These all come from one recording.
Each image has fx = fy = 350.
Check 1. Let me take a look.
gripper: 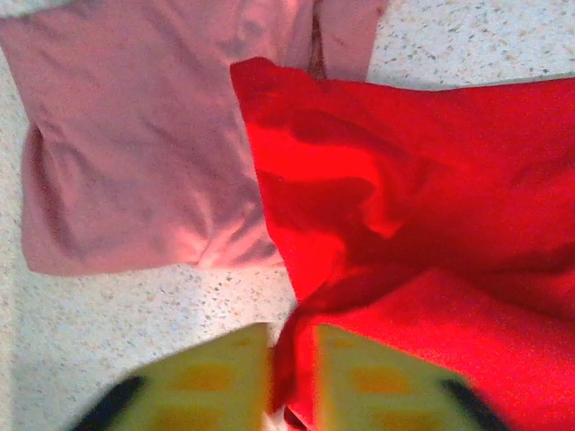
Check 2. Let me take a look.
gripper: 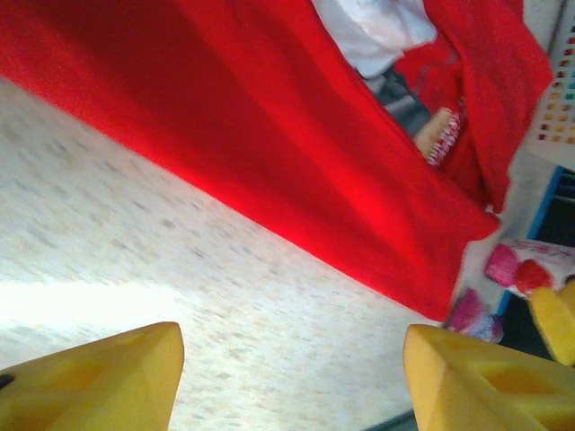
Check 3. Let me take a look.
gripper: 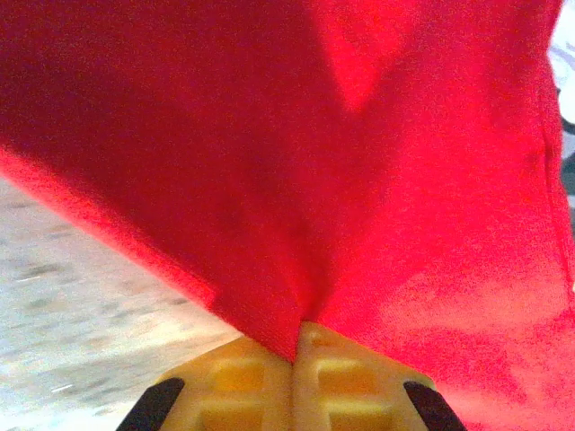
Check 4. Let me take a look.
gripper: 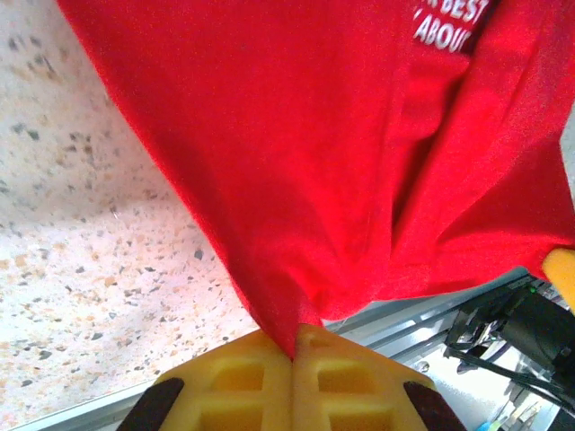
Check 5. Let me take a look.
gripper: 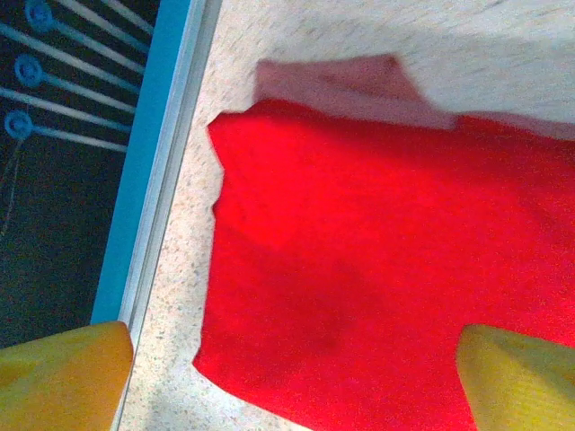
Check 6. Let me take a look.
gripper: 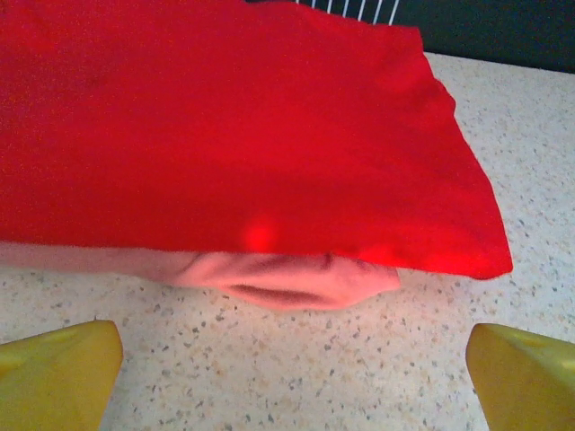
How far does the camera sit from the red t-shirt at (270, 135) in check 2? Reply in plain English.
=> Relative to the camera, the red t-shirt at (270, 135) in check 2 sits at a depth of 179 mm.
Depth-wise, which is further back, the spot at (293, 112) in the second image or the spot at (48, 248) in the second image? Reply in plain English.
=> Of the two, the spot at (293, 112) in the second image and the spot at (48, 248) in the second image, the farther is the spot at (293, 112) in the second image.
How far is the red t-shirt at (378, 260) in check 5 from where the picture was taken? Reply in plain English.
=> The red t-shirt at (378, 260) in check 5 appears at a camera distance of 167 mm.
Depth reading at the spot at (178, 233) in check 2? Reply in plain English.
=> The z-distance from the camera to the spot at (178, 233) in check 2 is 170 mm.
